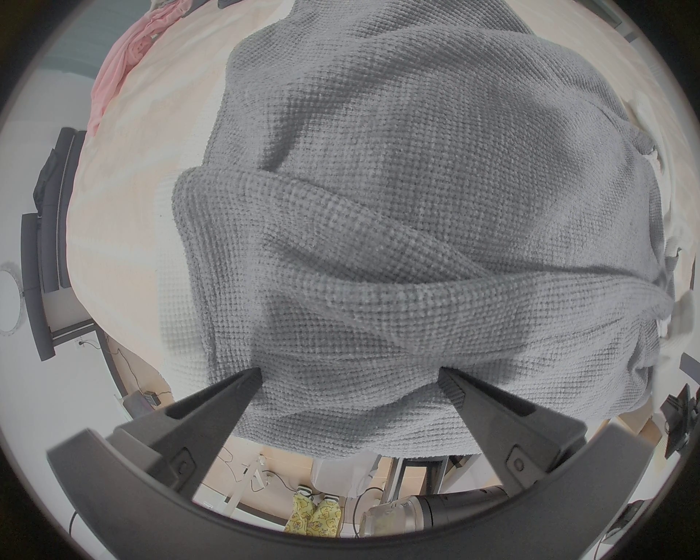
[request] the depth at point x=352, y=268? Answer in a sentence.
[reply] Along the camera's viewing axis, point x=352, y=268 is 77 millimeters out.
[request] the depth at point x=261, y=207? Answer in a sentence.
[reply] Along the camera's viewing axis, point x=261, y=207 is 78 millimeters out.
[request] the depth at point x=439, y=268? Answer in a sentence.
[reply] Along the camera's viewing axis, point x=439, y=268 is 75 millimeters out.
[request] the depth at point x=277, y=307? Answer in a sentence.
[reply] Along the camera's viewing axis, point x=277, y=307 is 83 millimeters out.
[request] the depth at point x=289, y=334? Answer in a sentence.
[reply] Along the camera's viewing axis, point x=289, y=334 is 83 millimeters out.
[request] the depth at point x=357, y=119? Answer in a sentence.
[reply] Along the camera's viewing axis, point x=357, y=119 is 69 millimeters out.
